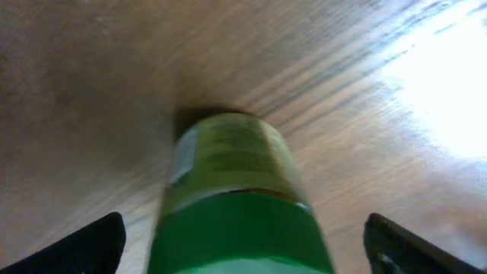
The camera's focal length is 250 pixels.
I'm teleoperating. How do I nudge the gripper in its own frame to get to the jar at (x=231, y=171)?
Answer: Left by 0.003 m, up by 0.021 m and forward by 0.006 m
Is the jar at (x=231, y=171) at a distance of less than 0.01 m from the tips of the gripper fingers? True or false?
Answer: False
